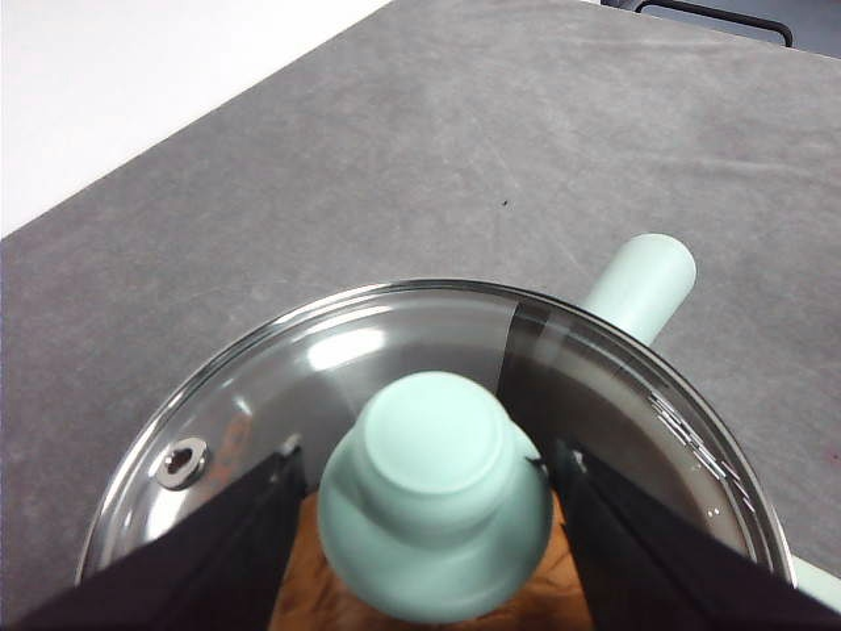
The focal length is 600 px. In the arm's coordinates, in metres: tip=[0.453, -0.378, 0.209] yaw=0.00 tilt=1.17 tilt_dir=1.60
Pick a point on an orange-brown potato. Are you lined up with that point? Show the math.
Orange-brown potato: pixel (316, 593)
Where the gripper would land if lowered straight down: (435, 459)
Offset right in the image ~ -0.028 m
Offset up in the image ~ -0.015 m
Image right, in the arm's axes = (cos(yaw), sin(yaw)) = (cos(0.00), sin(0.00)) = (1.000, 0.000)
Image up, in the arm's axes = (-sin(yaw), cos(yaw)) = (0.000, 1.000)
Move = offset right * image right + offset up * image up = -0.028 * (1.000, 0.000) + (-0.015) * (0.000, 1.000) = (-0.028, -0.015) m
Goal = tip + move = (0.453, -0.378) + (-0.028, -0.015) = (0.425, -0.393) m
Distance to move = sqrt((-0.028)**2 + (-0.015)**2) = 0.032 m
Lined up (within 0.02 m)? 0.032 >= 0.02, so no
